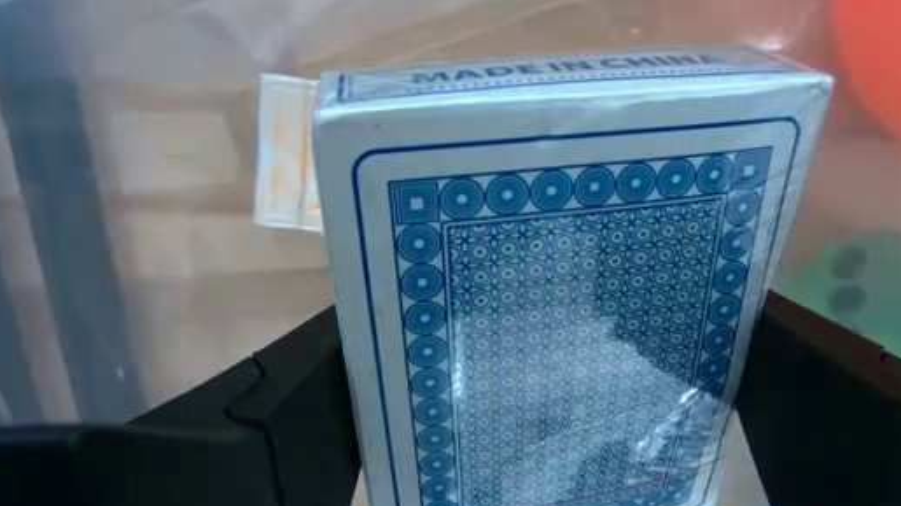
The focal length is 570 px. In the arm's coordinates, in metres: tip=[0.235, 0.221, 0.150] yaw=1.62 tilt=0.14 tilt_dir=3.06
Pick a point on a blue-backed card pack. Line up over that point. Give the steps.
Blue-backed card pack: at (567, 289)
Spot straight below the gripper: (545, 305)
Gap right in the picture ≈ -0.001 m
Gap up in the picture ≈ 0.015 m
Picture right, in the arm's axes = (cos(yaw), sin(yaw)) = (cos(1.62), sin(1.62)) = (-0.049, 0.999)
Picture up, in the arm's axes = (-sin(yaw), cos(yaw)) = (-0.999, -0.049)
Move = gap right × picture right + gap up × picture up = -0.001 × (-0.049, 0.999) + 0.015 × (-0.999, -0.049) = (-0.015, -0.002) m
New position = tip + move = (0.235, 0.221) + (-0.015, -0.002) = (0.220, 0.219) m
Length of the move = √((-0.015)² + (-0.002)²) = 0.015 m
Lined up before the move (within 0.02 m)? 0.015 < 0.02, so yes
